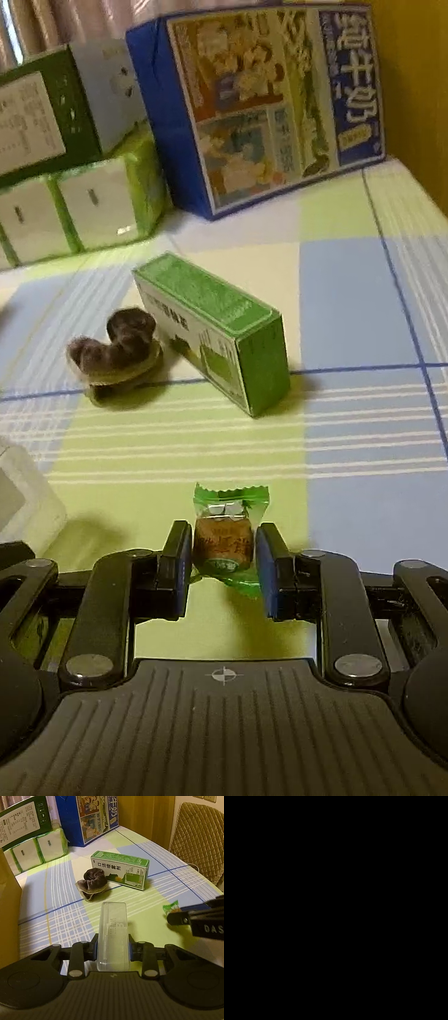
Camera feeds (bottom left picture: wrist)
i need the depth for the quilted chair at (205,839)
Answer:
51.6 centimeters.
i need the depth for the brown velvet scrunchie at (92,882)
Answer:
22.0 centimeters.
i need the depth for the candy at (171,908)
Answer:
18.2 centimeters.
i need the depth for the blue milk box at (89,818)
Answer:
36.7 centimeters.
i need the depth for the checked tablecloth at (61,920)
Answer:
21.7 centimeters.
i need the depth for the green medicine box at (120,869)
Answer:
23.8 centimeters.
